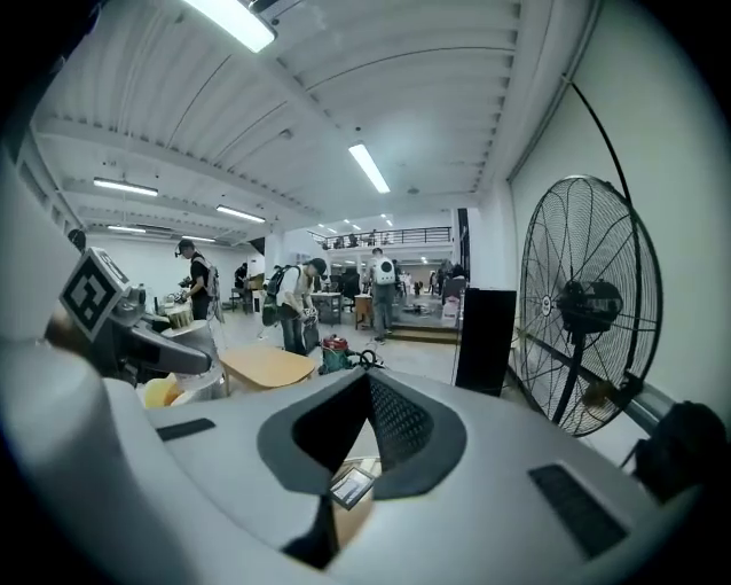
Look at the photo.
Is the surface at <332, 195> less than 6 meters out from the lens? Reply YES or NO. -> YES
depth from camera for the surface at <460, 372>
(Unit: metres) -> 1.28
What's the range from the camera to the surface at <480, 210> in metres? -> 2.81
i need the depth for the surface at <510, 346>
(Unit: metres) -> 1.10
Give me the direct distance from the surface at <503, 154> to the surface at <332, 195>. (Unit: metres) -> 3.09
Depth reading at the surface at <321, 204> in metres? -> 3.76
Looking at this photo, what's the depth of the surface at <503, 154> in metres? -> 1.34
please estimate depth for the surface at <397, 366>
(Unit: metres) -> 2.21
